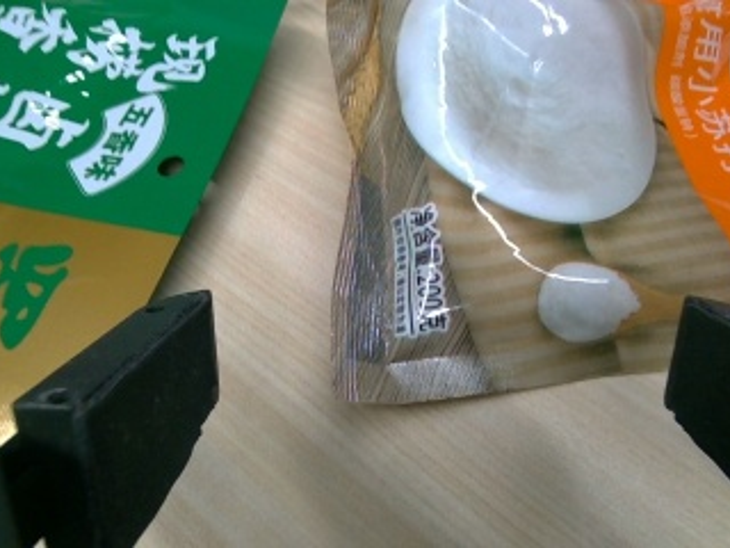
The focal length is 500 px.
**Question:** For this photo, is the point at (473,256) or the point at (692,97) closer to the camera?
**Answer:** the point at (473,256)

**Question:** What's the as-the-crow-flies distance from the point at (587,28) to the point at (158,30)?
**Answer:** about 6 inches

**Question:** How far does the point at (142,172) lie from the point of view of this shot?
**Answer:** about 6 inches

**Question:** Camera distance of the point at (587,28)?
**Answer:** about 6 inches

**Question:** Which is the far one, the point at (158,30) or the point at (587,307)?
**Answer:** the point at (158,30)

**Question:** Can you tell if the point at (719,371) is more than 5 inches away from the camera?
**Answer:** no

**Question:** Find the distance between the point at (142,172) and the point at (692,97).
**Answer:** about 7 inches

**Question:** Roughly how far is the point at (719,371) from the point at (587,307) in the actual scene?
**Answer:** about 2 inches

